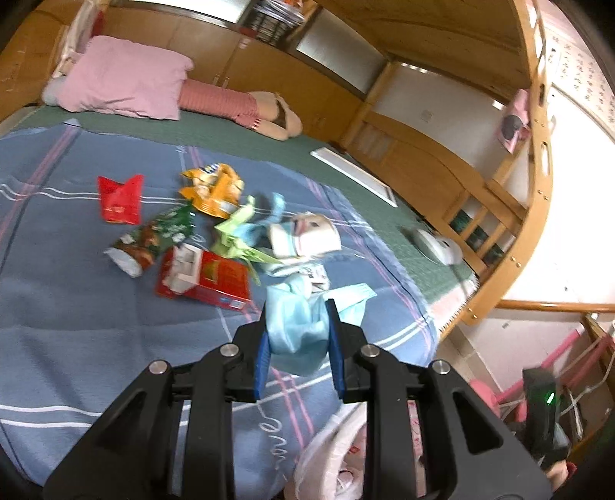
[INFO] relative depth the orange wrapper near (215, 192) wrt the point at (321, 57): -89.1cm
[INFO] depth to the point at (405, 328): 38.0cm
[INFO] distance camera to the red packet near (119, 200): 24.1cm
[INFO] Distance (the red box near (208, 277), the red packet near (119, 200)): 16.7cm
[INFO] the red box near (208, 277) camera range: 23.4cm
